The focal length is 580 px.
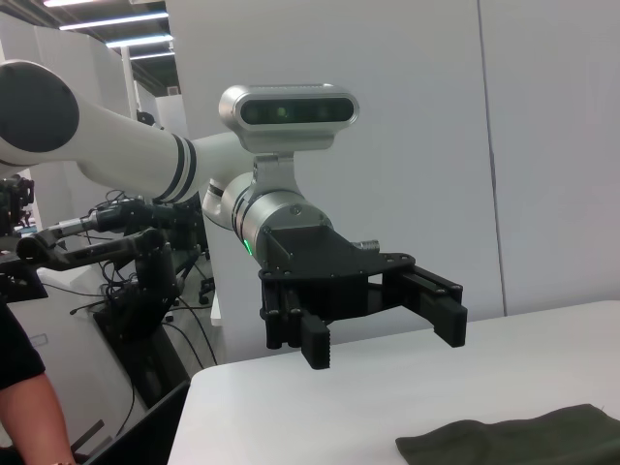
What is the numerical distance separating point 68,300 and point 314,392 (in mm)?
1323

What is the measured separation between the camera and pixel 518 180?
0.808 m

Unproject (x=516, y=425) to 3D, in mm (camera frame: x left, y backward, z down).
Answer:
(-180, -531, 171)

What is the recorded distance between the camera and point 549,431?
1.685 ft

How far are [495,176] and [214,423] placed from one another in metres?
0.484

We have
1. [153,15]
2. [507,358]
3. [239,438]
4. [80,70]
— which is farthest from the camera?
[153,15]

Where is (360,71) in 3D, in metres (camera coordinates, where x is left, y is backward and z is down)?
(-0.059, -0.766, -0.213)

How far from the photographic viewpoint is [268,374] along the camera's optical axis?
0.740 m

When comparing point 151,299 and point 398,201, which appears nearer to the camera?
point 398,201

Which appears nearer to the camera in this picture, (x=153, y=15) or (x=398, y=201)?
(x=398, y=201)

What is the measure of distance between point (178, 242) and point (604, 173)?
1.448 metres

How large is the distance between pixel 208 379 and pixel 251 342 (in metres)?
0.097

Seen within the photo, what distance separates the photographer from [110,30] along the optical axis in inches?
180.31

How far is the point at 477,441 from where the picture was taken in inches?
20.16

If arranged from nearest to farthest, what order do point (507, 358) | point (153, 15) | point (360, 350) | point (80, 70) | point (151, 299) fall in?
point (507, 358) → point (360, 350) → point (151, 299) → point (80, 70) → point (153, 15)

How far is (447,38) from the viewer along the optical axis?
766 millimetres

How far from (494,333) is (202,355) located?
67.56 inches

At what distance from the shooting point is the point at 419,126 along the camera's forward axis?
785 millimetres

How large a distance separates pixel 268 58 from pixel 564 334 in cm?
50.8

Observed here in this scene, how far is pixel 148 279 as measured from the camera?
65.03 inches

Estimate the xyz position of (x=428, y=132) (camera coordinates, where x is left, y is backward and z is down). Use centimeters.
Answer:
(-15.1, -78.7, -13.7)

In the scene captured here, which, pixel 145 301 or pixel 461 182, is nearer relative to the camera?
pixel 461 182

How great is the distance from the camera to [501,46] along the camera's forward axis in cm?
77.3
